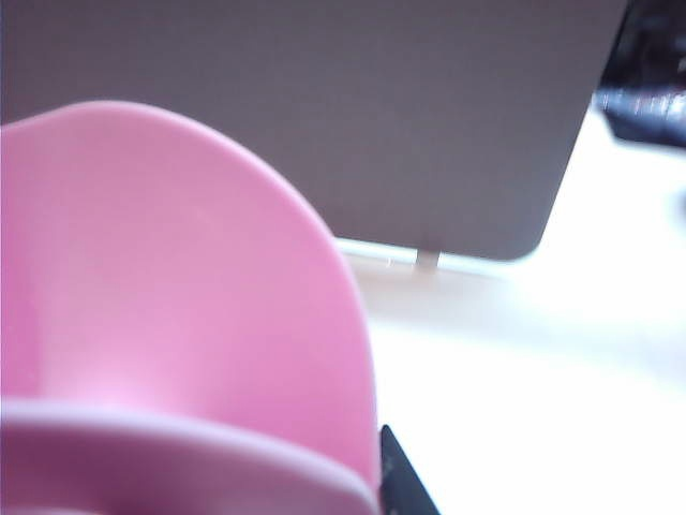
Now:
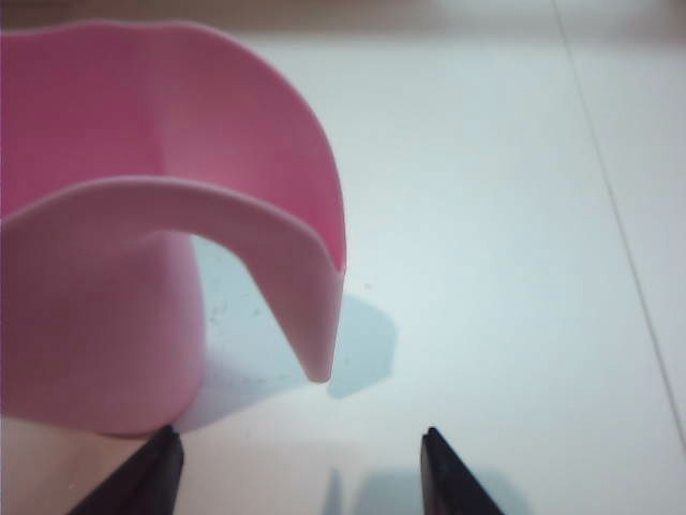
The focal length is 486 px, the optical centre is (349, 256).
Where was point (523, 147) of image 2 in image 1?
out of view
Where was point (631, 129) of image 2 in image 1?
out of view
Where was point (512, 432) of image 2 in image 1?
out of view
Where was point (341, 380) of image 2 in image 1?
out of view
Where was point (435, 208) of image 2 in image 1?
out of view
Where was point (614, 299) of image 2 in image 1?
out of view
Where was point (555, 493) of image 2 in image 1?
out of view
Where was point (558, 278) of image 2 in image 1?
out of view
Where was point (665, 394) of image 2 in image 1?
out of view
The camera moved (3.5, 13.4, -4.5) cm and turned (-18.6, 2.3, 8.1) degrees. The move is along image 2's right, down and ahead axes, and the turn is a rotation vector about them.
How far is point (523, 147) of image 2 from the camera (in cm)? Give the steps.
Match in image 1: out of view, so can't triangulate
Depth by eye ≈ 39.6 cm
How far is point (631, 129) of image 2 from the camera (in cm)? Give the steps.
Match in image 1: out of view, so can't triangulate
Depth by eye ≈ 40.4 cm
